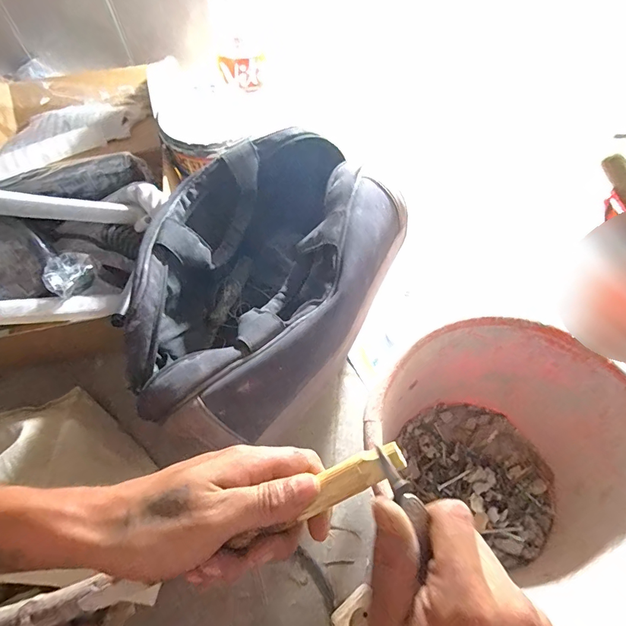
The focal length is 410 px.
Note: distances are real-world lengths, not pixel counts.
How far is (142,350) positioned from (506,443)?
0.460 meters

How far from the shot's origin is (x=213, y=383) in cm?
33.5

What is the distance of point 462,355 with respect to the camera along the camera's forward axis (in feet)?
1.574

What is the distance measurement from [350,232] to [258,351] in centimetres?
14.9

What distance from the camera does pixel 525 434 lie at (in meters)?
0.529

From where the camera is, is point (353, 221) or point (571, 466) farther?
point (571, 466)

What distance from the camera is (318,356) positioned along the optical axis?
389 millimetres

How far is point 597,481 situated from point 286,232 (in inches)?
18.39

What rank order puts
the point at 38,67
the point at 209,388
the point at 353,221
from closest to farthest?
1. the point at 209,388
2. the point at 353,221
3. the point at 38,67

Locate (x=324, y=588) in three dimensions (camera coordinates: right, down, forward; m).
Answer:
(0.013, 0.319, 0.477)

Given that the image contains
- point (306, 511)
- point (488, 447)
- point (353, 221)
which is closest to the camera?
point (306, 511)

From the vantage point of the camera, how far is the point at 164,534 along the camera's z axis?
7.75 inches

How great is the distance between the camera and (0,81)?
0.845 meters

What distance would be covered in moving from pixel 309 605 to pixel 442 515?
0.357 meters

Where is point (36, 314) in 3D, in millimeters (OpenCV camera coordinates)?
(-410, 2, 611)

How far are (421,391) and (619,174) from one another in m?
0.401

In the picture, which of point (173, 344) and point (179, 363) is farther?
point (173, 344)

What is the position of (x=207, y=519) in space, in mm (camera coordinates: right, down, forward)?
(-51, 101, 200)

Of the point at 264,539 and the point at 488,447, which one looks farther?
the point at 488,447

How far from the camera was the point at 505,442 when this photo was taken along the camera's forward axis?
0.539m

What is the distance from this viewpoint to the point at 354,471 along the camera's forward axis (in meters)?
0.221

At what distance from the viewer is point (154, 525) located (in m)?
0.199

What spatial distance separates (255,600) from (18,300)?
537mm
